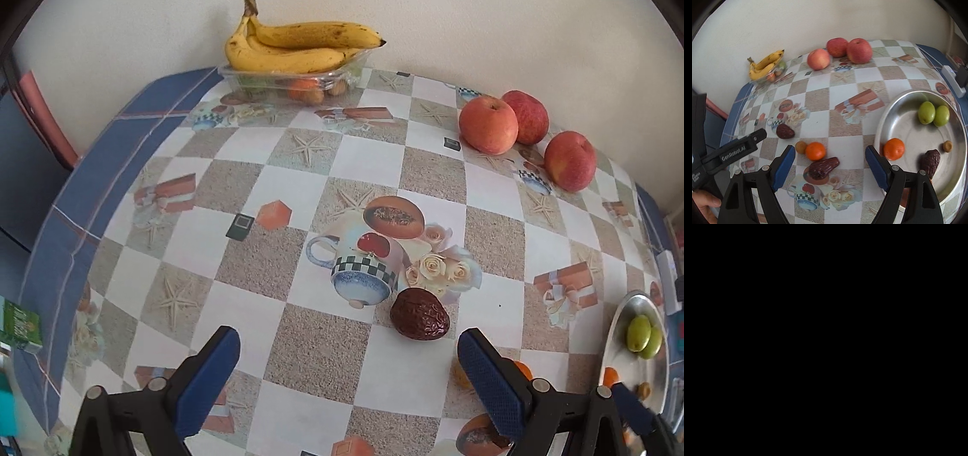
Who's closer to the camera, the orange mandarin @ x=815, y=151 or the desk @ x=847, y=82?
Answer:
the orange mandarin
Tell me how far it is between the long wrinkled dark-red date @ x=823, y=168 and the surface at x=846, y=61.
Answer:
around 298 mm
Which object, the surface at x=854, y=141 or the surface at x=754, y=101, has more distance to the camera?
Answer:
the surface at x=754, y=101
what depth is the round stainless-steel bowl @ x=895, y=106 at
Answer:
around 160 mm
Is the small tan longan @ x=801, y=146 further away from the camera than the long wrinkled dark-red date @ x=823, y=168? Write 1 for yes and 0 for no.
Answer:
1
